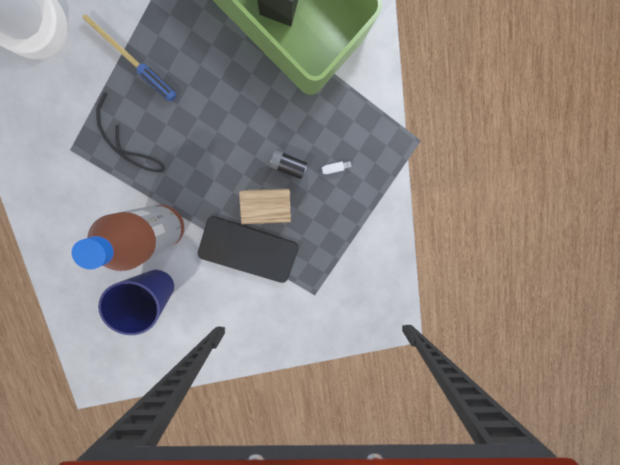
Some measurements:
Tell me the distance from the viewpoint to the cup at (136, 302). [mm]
421 mm

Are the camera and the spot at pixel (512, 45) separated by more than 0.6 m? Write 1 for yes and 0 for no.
1

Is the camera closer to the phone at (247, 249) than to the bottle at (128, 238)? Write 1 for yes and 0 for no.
0

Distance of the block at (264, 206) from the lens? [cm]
38.8 cm

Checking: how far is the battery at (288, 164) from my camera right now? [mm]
403 mm

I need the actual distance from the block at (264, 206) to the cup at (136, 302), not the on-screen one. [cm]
24.4 cm

